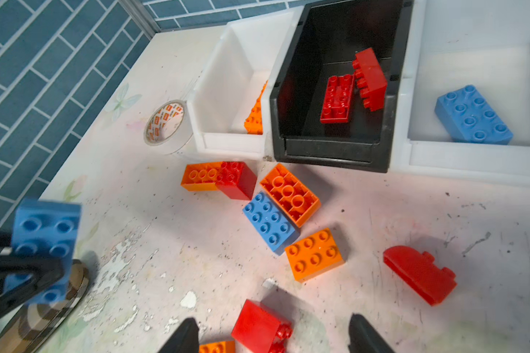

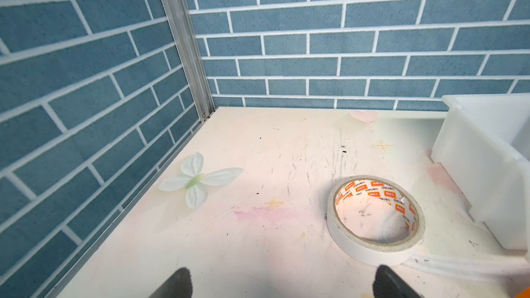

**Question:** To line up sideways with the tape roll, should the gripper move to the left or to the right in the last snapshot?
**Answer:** Right

